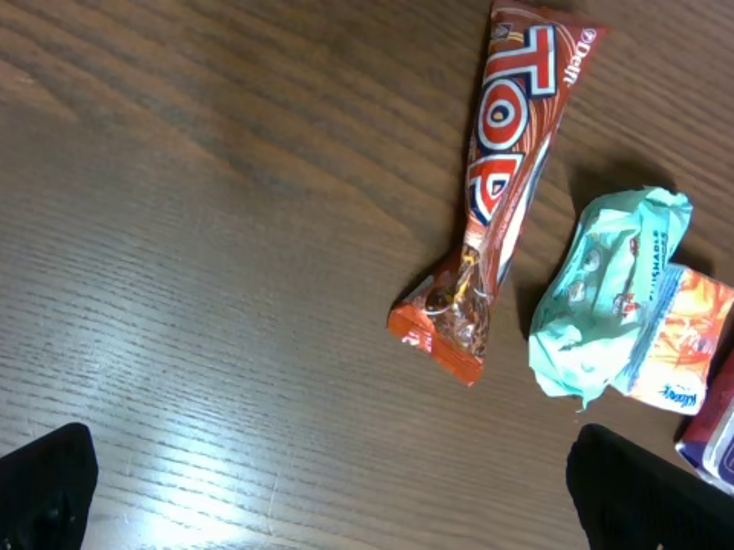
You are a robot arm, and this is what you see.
How long would a straight line from pixel (565, 287) to pixel (727, 246) be?
1) 115 mm
2) 235 mm
Answer:
1
Who's closer to the camera, pixel (702, 507) or pixel (357, 126)?
1) pixel (357, 126)
2) pixel (702, 507)
Answer:
2
Tell me which of pixel (591, 49) and pixel (727, 246) sits nearer to the lens.
1) pixel (727, 246)
2) pixel (591, 49)
Answer:
2
How much distance separates the camera from pixel (565, 287)?
1) 128 mm
2) 267 mm
Answer:
2
